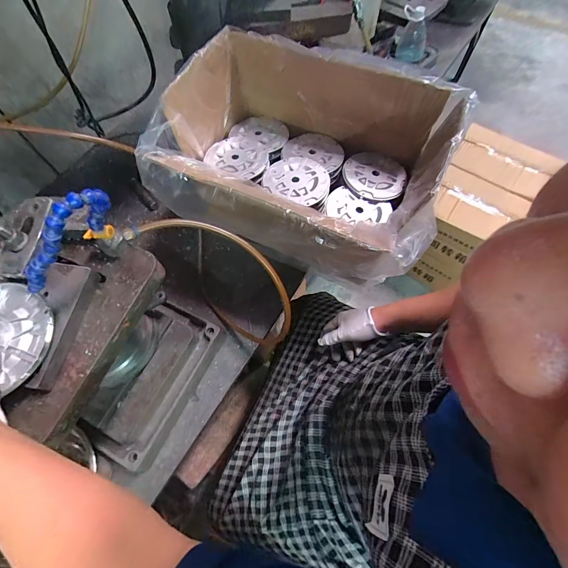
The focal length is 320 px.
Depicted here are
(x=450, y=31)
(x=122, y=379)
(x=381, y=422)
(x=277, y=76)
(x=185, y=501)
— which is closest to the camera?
(x=381, y=422)

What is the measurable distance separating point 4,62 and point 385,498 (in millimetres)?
1287

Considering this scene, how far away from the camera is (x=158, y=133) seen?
558 mm

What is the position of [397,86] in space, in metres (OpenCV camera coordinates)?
(0.202, -0.350, 0.558)

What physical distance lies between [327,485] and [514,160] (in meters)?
1.27

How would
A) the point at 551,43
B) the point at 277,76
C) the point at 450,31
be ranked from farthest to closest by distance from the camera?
the point at 551,43 > the point at 450,31 > the point at 277,76

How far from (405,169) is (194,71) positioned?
0.47 m

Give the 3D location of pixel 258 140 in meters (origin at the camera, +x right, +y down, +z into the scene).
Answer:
(-0.058, -0.323, 0.709)

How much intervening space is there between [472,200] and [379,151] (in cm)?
60.3

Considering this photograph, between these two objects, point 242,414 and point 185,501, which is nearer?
point 242,414

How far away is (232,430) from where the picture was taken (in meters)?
0.97

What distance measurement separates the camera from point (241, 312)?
0.74m

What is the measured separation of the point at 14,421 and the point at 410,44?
1427mm

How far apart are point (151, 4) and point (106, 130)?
1.445 feet

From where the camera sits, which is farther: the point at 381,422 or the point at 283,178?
the point at 283,178

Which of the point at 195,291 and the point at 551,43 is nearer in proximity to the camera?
the point at 195,291

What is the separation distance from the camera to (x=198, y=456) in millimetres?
877

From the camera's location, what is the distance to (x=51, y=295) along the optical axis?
390 millimetres

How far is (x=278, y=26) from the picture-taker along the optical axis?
0.66 m

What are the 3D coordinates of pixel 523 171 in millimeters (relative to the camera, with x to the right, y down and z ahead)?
(854, -401, 1126)

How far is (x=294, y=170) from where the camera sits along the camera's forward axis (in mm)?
662

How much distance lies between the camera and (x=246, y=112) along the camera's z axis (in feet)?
2.59

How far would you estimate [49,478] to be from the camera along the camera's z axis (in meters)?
0.27
